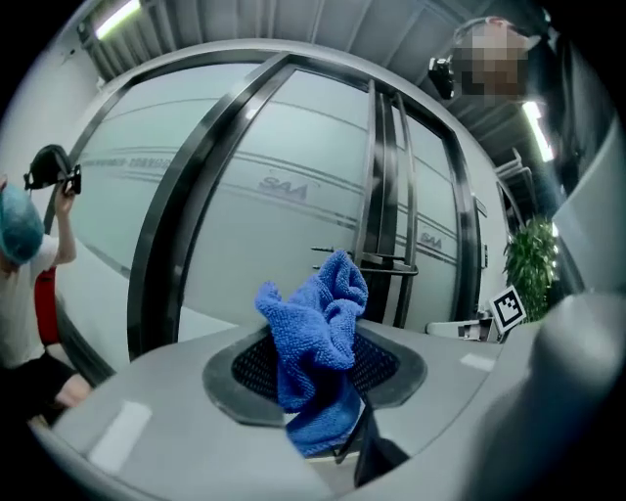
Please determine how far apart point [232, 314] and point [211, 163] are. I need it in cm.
I'd say 60.3 cm.
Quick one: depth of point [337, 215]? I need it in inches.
Estimated at 22.8 in.
